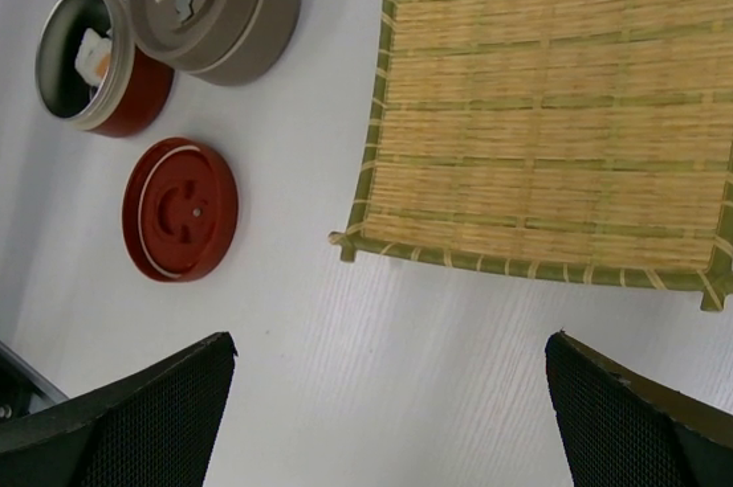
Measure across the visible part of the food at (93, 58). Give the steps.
Physical size ≈ 4.1 cm
Endpoints: (85, 81), (101, 37)
Apparent size = √((101 − 85)² + (81 − 37)²) = 47 px
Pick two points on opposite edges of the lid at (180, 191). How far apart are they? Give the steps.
Physical size ≈ 11.5 cm
Endpoints: (174, 281), (185, 138)
Apparent size = √((185 − 174)² + (281 − 138)²) = 143 px
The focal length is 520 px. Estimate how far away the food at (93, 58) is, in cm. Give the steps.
Depth = focal length × physical size / apparent size = 520 × 4.1 / 47 = 45.4 cm
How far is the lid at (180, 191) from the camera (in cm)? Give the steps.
Depth = focal length × physical size / apparent size = 520 × 11.5 / 143 = 41.8 cm
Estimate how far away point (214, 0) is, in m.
0.338
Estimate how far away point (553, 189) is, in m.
0.284
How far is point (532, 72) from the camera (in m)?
0.294
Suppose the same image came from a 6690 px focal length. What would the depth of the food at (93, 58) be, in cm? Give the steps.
Depth = focal length × physical size / apparent size = 6690 × 4.1 / 47 = 583.6 cm
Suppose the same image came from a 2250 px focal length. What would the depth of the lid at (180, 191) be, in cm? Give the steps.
Depth = focal length × physical size / apparent size = 2250 × 11.5 / 143 = 180.9 cm
